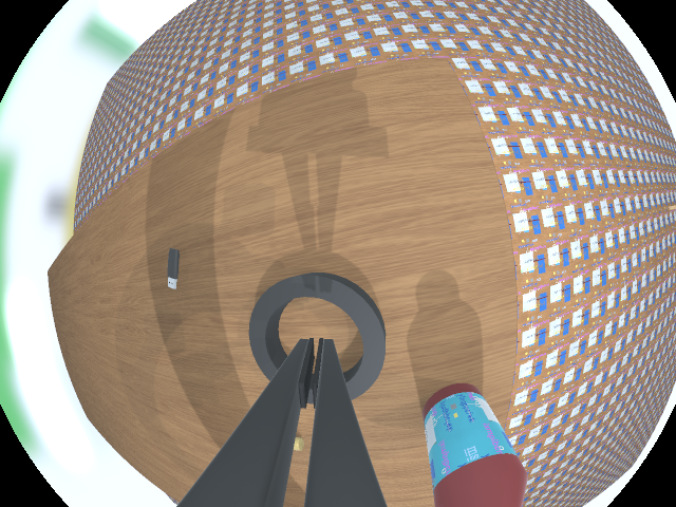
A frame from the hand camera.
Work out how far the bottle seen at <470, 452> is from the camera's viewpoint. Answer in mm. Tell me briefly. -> Looks like 80 millimeters.
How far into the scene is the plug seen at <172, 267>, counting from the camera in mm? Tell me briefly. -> Somewhere near 208 millimeters.
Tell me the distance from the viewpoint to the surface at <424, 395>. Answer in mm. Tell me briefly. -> 162 millimeters from the camera.
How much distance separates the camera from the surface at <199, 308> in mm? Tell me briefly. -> Roughly 208 millimeters from the viewpoint.
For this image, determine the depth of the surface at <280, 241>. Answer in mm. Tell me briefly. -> That's 187 millimeters.
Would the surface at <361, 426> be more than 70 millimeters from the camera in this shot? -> yes
